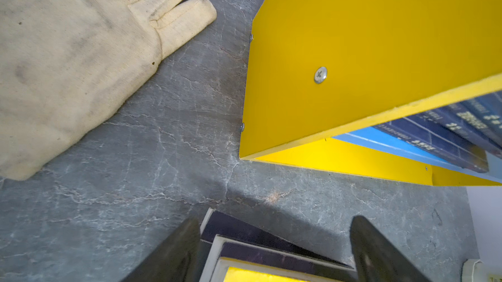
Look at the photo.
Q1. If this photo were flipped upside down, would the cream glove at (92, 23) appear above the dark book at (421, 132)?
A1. No.

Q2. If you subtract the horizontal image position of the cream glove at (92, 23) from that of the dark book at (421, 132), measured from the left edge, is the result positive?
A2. Yes.

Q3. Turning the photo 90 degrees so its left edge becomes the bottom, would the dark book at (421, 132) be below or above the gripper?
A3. Above.

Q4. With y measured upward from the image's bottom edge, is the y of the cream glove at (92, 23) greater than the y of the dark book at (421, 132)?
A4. Yes.

